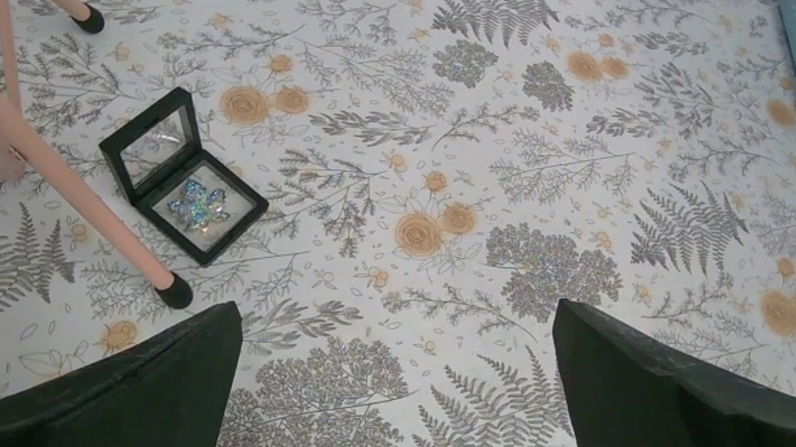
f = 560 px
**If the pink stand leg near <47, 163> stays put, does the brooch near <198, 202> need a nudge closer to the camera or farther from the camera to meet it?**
Closer

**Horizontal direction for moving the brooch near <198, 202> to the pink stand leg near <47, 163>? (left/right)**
Left

